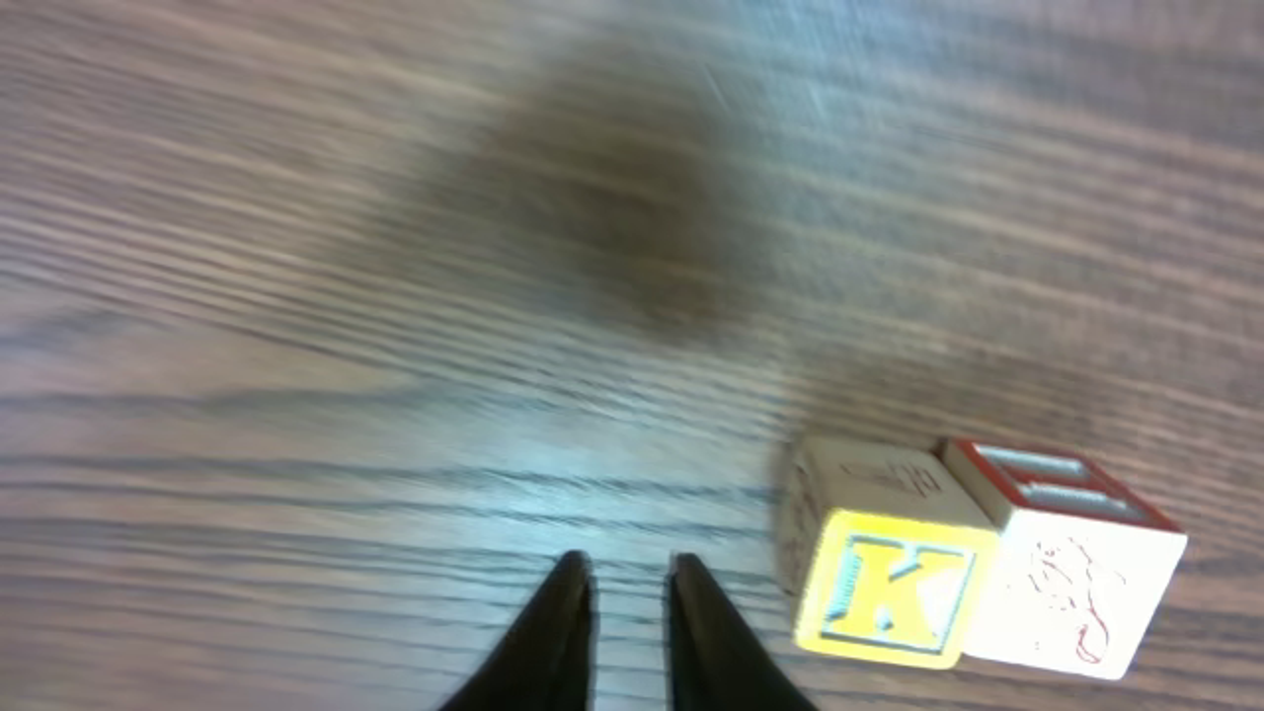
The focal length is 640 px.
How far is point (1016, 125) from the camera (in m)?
0.12
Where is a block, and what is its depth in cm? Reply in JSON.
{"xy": [1091, 542], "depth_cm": 10.6}
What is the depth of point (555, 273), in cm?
12.9
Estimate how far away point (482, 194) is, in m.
0.12
